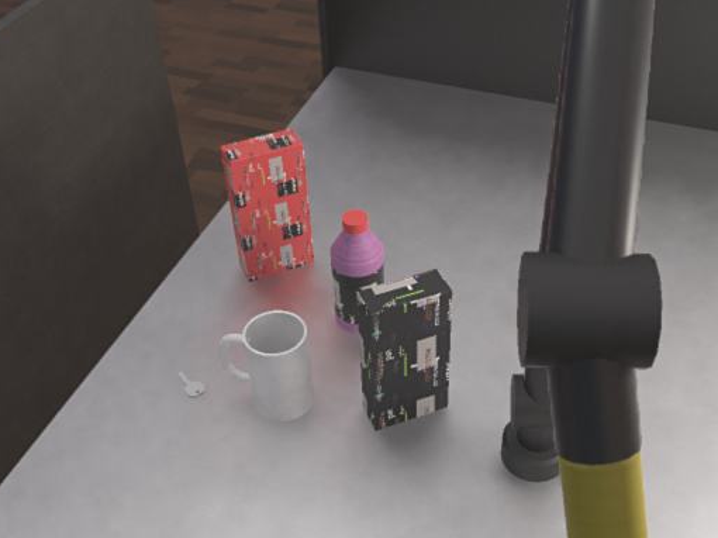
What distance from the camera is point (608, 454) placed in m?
0.426

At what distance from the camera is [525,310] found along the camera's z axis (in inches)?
16.49

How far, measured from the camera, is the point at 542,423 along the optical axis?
2.973ft

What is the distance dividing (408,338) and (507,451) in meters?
0.158

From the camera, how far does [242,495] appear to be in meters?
0.966

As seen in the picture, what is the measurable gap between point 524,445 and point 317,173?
60.2 centimetres

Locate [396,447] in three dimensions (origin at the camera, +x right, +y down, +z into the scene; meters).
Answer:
(0.041, 0.194, 1.004)

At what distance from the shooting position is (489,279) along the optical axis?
120.5 cm

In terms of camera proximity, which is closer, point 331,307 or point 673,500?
point 673,500

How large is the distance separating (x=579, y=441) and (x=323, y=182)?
988 mm

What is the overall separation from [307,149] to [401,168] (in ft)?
0.505

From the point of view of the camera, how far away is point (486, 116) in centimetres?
150.5

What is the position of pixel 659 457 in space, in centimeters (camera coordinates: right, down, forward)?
(32.5, 20.3, 97.7)

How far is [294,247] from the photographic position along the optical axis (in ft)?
3.983

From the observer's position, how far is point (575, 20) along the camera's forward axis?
473mm
